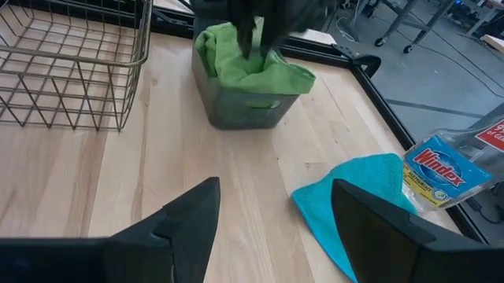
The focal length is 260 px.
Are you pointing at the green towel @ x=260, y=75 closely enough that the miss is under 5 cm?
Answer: yes
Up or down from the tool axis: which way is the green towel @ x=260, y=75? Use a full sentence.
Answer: In the tool frame, pointing straight at the green towel @ x=260, y=75 requires the gripper to move up.
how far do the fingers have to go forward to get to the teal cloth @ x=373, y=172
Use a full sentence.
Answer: The forward distance from the fingertips along the gripper's axis to the teal cloth @ x=373, y=172 is 20.7 cm.
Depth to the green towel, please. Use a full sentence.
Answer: The distance from the camera to the green towel is 31.6 cm.
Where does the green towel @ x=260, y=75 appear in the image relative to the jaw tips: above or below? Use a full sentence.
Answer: In the image, the green towel @ x=260, y=75 is above the jaw tips.
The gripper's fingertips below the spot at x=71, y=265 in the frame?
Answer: No.
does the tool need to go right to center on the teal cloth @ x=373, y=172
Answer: yes
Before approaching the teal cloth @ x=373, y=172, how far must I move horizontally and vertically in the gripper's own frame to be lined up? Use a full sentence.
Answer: The alignment correction needed for the teal cloth @ x=373, y=172 in the gripper frame is 14.7 cm to the right and 10.0 cm down.
